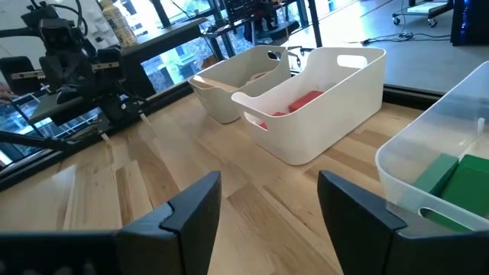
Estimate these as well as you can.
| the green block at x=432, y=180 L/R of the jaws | right |
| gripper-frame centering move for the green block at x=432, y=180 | 0.149 meters to the right, 0.055 meters down |
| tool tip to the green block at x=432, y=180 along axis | 0.093 meters |
